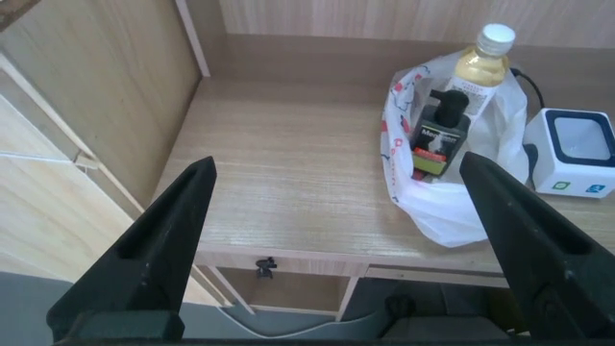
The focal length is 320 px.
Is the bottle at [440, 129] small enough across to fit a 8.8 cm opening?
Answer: yes
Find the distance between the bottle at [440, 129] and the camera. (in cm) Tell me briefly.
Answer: I'd estimate 40.7 cm.
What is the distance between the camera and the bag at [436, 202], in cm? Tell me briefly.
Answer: 36.8 cm, roughly.
